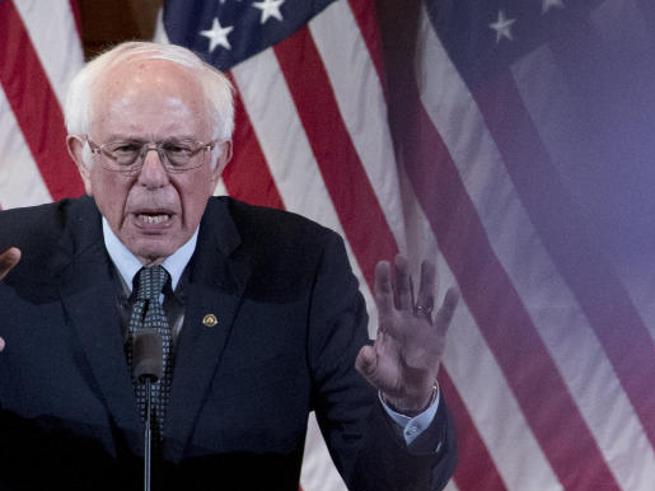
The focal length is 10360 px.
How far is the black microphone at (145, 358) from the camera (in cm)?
1281.0
